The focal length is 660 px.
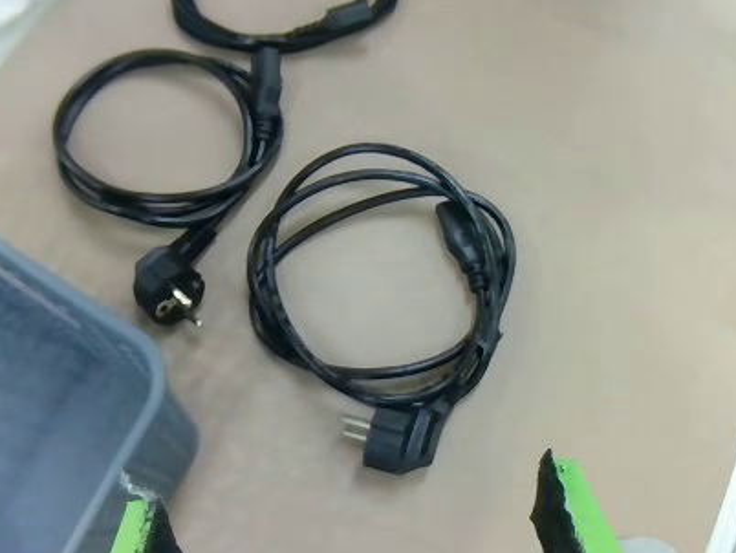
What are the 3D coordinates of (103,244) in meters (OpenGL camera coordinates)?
(-0.167, 0.022, -0.399)

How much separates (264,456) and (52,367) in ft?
0.46

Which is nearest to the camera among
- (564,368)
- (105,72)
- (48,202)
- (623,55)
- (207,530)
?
(207,530)

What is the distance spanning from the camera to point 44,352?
367 millimetres

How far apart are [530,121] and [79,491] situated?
375 millimetres

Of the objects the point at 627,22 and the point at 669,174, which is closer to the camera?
the point at 669,174

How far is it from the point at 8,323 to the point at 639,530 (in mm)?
403

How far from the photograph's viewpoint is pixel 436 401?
35.2 centimetres

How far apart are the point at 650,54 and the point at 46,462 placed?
1.711 feet

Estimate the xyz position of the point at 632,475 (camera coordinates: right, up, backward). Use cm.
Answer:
(15.7, -11.5, -35.9)

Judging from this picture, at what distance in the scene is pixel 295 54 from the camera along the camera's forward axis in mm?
461

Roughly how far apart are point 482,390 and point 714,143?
27.2 centimetres

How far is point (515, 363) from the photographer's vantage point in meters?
0.38

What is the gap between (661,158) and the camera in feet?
1.46

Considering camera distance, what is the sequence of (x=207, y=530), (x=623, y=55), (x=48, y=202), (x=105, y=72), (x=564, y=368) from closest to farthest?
(x=207, y=530), (x=564, y=368), (x=48, y=202), (x=105, y=72), (x=623, y=55)

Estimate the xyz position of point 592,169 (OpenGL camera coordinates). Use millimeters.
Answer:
(153, 75, -437)

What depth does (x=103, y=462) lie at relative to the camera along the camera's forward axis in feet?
1.14

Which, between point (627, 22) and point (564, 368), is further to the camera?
point (627, 22)

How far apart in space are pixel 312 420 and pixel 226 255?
0.11 m

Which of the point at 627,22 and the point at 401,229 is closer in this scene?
the point at 401,229

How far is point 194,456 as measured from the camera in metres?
0.35

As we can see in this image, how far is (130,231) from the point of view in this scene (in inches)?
15.85

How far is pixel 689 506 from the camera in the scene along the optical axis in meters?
0.35
